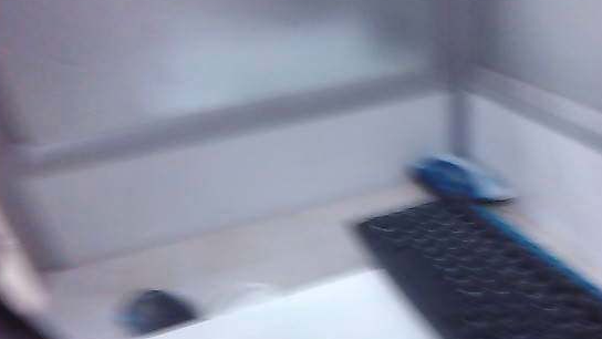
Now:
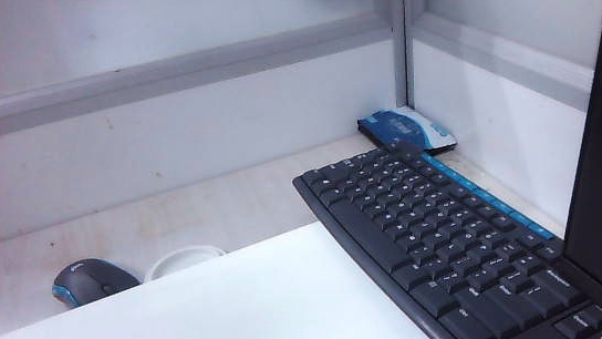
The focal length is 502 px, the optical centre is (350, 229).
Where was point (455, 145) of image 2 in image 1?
[511, 199]
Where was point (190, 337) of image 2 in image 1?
out of view
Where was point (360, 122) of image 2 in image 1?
[413, 169]
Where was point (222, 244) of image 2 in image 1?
[279, 282]
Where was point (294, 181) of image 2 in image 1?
[352, 227]
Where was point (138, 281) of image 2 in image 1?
[200, 315]
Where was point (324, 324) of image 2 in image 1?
out of view
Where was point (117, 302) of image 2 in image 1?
[181, 338]
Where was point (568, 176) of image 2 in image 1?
out of view
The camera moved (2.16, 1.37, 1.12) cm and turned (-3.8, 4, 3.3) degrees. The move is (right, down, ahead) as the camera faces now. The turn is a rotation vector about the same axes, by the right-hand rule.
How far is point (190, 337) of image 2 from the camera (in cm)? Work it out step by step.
Same point in image 1: out of view, so can't triangulate
Depth by eye ≈ 38.6 cm
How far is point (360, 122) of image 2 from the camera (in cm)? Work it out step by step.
Same point in image 1: (413, 169)
Lens distortion: small
With the camera's turn undone = (413, 169) rotated by (3.8, -4, -3.3) degrees = (374, 133)
Shift in x = 374 - 360 = 14 px
Pixels from centre = 374 - 350 = 24 px
Depth = (focal length × move right - pixels from centre × move ahead) / shift = (502 × 2.16 - 24 × 1.12) / 14 = (1084.32 - 26.88) / 14 = 1057.44 / 14 = 75.5 cm
